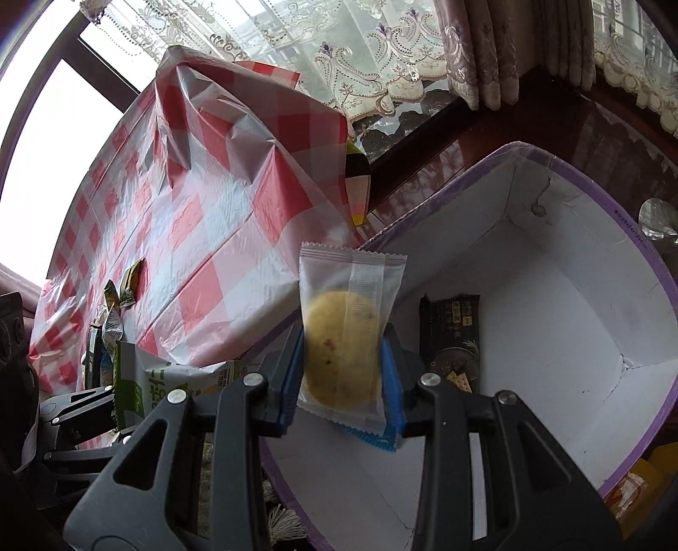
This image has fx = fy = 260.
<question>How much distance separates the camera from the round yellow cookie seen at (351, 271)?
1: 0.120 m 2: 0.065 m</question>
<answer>1</answer>
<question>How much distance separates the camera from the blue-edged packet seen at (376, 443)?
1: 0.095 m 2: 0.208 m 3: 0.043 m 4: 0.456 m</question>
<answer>2</answer>
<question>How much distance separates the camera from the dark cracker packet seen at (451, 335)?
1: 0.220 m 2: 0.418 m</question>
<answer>1</answer>
